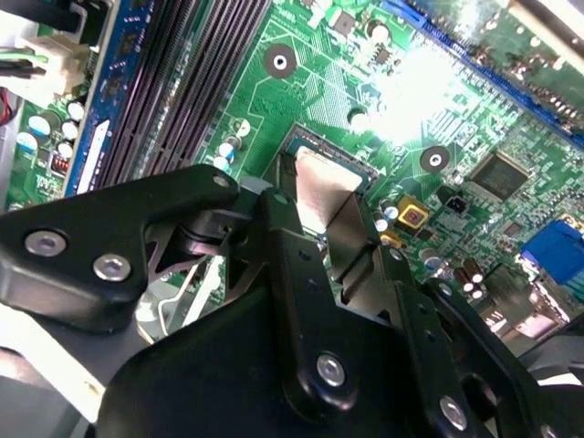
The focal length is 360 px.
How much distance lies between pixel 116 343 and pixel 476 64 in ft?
0.435

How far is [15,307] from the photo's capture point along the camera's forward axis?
6.4 centimetres

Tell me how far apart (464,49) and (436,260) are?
0.093 meters

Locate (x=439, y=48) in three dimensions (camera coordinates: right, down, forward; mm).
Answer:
(53, -60, 129)

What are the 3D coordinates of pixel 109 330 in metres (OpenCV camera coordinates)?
(-0.034, 0.022, 0.068)

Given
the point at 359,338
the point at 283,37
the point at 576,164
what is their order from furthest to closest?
the point at 576,164 → the point at 283,37 → the point at 359,338

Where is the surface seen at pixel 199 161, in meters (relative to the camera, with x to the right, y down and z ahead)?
(-0.039, -0.023, 0.154)

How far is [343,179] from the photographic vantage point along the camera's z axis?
152 millimetres

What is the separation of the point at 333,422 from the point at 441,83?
0.123 m

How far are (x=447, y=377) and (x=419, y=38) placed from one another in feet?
0.363

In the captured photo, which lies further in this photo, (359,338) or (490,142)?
(490,142)

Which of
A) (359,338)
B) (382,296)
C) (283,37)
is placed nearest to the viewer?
(359,338)

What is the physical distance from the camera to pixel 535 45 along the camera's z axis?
0.220 ft

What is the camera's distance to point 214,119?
0.472ft

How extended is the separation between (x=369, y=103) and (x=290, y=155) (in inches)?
1.44

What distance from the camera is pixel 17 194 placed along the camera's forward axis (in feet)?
0.537

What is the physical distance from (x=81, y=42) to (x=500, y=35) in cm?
11.6

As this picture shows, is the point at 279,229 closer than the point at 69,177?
Yes

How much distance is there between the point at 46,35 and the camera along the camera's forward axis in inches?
5.04

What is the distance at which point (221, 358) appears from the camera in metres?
0.065

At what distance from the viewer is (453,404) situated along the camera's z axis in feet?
0.234

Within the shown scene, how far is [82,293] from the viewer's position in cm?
6.2

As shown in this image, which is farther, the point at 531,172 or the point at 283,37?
the point at 531,172
